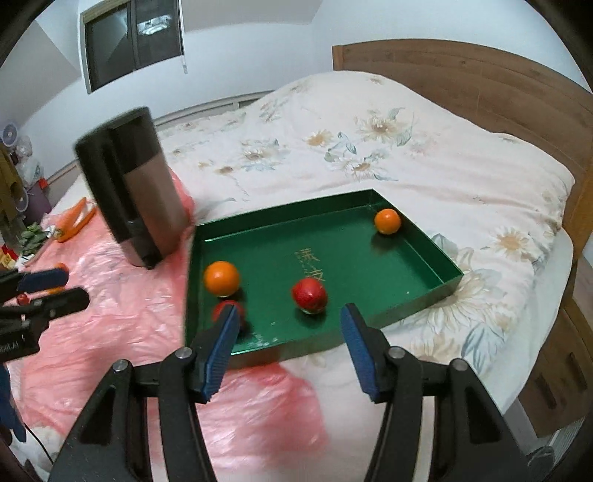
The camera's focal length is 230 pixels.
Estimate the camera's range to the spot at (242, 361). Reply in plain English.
From the lens, the spot at (242, 361) is about 0.177 metres away.
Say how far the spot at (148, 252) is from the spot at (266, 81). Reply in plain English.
The real-world distance between the spot at (148, 252) and the spot at (266, 81) is approximately 1.960 metres.
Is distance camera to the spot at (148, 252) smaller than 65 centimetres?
yes
